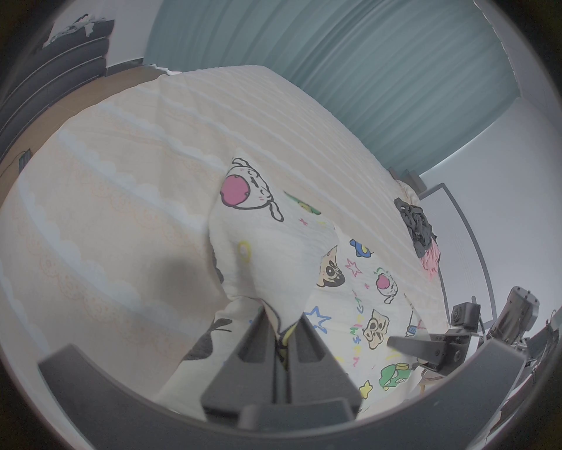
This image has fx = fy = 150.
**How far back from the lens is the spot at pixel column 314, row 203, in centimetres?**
Looks like 22.9 cm.

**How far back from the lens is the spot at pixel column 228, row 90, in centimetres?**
Looks like 26.7 cm.

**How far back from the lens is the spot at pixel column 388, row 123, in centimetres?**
Looks like 107.4 cm.

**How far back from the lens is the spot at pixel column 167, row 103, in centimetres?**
Looks like 15.6 cm.

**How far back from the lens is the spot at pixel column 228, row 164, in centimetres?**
Looks like 16.8 cm.

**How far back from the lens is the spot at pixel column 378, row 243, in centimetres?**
Looks like 30.9 cm.

